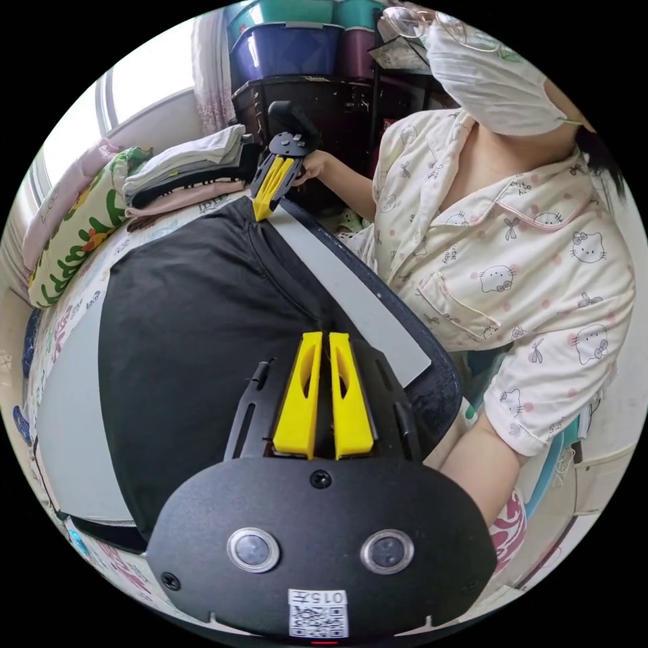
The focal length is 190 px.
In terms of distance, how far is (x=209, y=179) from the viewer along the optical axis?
374 millimetres
